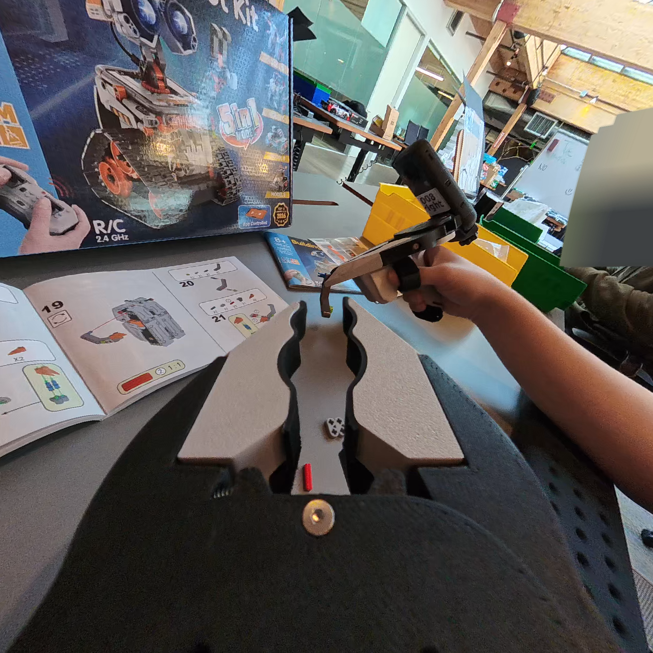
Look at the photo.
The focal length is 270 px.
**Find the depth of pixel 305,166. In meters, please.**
3.809 meters

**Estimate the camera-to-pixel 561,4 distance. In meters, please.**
4.072 meters

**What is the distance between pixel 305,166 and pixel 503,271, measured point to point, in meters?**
4.040 meters

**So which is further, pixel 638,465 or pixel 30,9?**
pixel 638,465

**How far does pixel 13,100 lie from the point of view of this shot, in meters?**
0.170 meters

